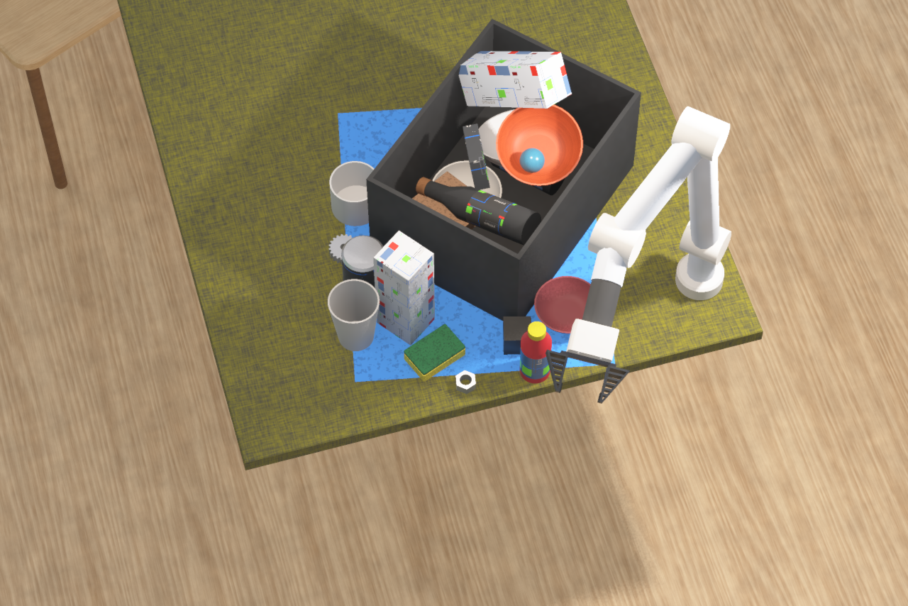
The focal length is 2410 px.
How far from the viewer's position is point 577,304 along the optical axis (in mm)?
4152

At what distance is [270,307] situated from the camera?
4.156 m

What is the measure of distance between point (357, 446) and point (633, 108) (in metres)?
1.154

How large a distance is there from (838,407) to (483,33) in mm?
1296

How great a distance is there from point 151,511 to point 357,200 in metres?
0.965

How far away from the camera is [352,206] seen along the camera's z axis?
4188mm

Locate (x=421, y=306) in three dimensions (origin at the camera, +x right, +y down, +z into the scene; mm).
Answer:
(-55, 5, 4051)

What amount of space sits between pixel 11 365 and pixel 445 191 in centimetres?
134.3

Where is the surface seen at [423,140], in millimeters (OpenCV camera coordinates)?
(-52, -280, 4167)

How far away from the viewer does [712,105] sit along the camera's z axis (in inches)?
212.61

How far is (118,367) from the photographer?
505.3cm

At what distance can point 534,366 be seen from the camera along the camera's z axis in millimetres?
4027

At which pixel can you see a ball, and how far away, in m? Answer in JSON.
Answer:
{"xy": [532, 160], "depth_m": 4.082}

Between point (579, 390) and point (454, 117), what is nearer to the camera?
point (454, 117)

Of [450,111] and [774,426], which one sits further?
[774,426]

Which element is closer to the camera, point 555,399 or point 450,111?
point 450,111

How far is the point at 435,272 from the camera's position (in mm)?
4145

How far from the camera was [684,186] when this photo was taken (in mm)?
4284
